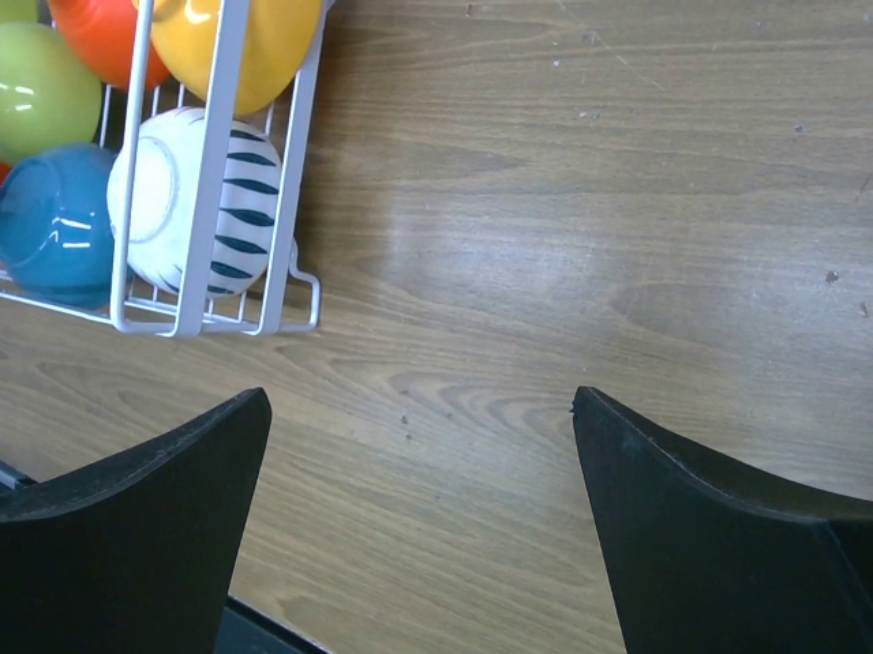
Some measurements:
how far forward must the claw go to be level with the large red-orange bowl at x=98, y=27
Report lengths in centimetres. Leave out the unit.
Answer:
26
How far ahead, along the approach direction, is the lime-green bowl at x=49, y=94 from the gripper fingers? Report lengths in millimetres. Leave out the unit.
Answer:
272
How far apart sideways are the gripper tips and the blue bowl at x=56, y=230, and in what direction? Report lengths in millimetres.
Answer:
left: 225
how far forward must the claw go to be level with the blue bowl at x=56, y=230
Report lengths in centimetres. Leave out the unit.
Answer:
17
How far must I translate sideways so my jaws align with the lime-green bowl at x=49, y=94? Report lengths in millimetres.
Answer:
left: 255
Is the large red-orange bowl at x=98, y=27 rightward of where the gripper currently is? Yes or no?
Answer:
no
